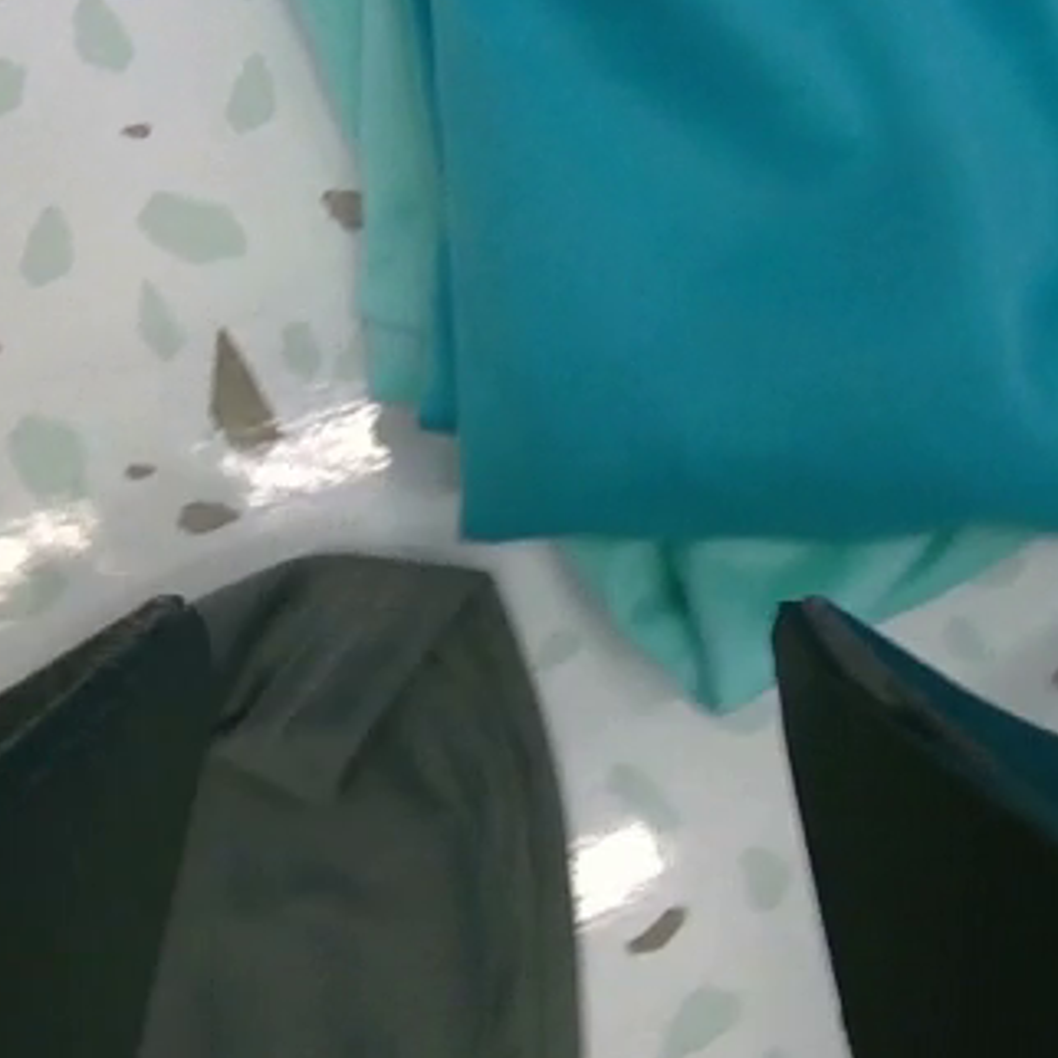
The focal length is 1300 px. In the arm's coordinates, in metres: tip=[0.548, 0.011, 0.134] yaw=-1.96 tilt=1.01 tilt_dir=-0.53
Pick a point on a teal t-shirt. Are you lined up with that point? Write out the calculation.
Teal t-shirt: pixel (934, 93)
Going straight down, the gripper lands at: (367, 630)
Offset right in the image ≈ 0.083 m
Offset up in the image ≈ 0.088 m
Image right, in the arm's axes = (cos(yaw), sin(yaw)) = (cos(-1.96), sin(-1.96)) = (-0.379, -0.925)
Image up, in the arm's axes = (-sin(yaw), cos(yaw)) = (0.925, -0.379)
Move = offset right × image right + offset up × image up = 0.083 × (-0.379, -0.925) + 0.088 × (0.925, -0.379) = (0.050, -0.110) m
New position = tip + move = (0.548, 0.011) + (0.050, -0.110) = (0.598, -0.099) m
Length of the move = √(0.050² + (-0.110)²) = 0.121 m
Lined up (within 0.02 m)? 0.121 ≥ 0.02, so no
